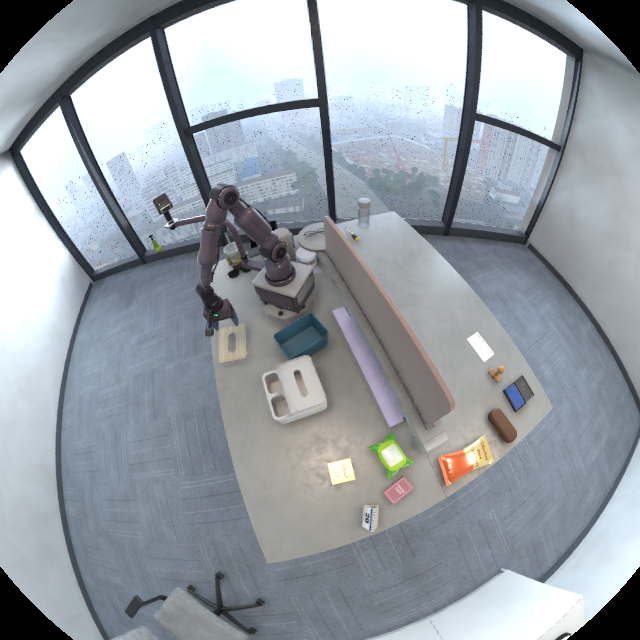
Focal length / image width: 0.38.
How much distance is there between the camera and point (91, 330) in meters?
2.186

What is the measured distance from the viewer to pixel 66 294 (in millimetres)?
2096

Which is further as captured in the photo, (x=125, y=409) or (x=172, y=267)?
(x=172, y=267)

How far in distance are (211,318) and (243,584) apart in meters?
1.714

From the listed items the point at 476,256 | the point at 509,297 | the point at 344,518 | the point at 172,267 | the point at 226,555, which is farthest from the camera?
the point at 172,267

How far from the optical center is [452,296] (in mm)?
1052

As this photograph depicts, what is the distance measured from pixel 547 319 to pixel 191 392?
11.078ft

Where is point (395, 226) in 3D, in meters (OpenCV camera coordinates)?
(0.472, -0.585, 1.397)

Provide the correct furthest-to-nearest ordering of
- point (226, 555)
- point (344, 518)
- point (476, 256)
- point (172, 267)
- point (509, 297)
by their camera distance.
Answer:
point (172, 267)
point (476, 256)
point (509, 297)
point (226, 555)
point (344, 518)

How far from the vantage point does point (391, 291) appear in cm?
109.9

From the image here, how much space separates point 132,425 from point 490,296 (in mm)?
3459

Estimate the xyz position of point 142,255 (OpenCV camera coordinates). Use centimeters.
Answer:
(-245.6, -89.2, 266.4)

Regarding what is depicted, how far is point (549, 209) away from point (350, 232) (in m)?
2.723

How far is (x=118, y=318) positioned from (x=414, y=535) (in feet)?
11.534

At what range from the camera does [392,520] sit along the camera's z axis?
571 mm

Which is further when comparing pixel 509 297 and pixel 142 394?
pixel 509 297

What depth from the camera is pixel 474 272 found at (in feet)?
6.973

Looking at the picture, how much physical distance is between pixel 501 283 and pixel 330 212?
1946 mm

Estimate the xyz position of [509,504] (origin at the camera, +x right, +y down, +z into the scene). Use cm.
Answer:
(129.1, 125.7, 94.8)

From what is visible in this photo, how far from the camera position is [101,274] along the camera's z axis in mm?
2733

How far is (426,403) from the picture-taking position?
0.580 metres

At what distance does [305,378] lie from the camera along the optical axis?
0.782 meters

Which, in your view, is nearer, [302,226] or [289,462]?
[289,462]
